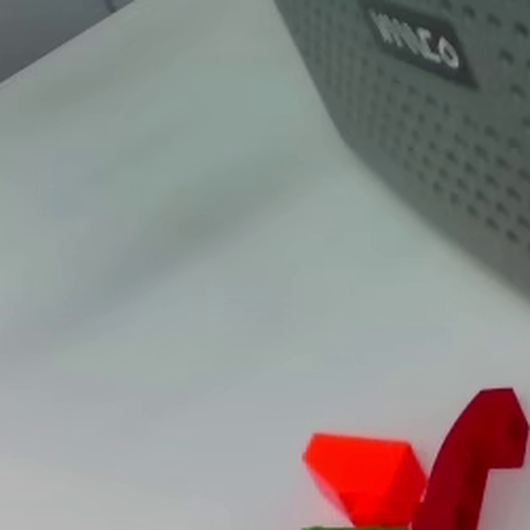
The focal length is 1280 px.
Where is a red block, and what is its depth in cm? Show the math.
Pixel: (372, 478)
Opposite edges: (315, 478), (422, 487)
Size in pixels = √((422 − 315)² + (487 − 478)²) = 107 px
Physical size ≈ 3.0 cm
Depth = focal length × physical size ÷ size in pixels = 1280 × 3.0 ÷ 107 = 35.9 cm
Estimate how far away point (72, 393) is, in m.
0.471
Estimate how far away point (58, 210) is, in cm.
59.0
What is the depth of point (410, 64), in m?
0.371
